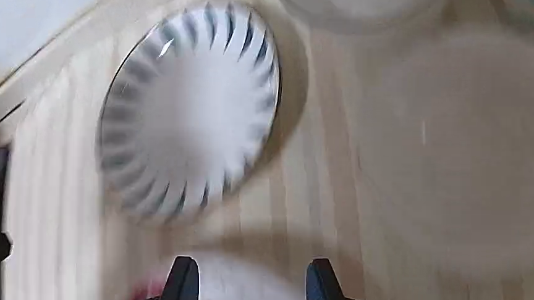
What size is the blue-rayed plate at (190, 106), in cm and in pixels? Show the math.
Real size ≈ 18.4 cm
Opposite edges: (143, 217), (236, 2)
Apparent size = sqrt((236 - 143)^2 + (217 - 2)^2) = 234 px
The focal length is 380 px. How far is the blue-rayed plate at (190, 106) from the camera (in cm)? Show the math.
Depth = focal length * real size / apparent size = 380 * 18.4 / 234 = 29.9 cm
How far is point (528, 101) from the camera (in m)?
0.141
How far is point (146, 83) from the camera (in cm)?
32.7
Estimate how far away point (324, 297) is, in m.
0.096
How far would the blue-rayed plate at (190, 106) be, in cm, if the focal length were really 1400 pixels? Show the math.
Depth = focal length * real size / apparent size = 1400 * 18.4 / 234 = 110.1 cm
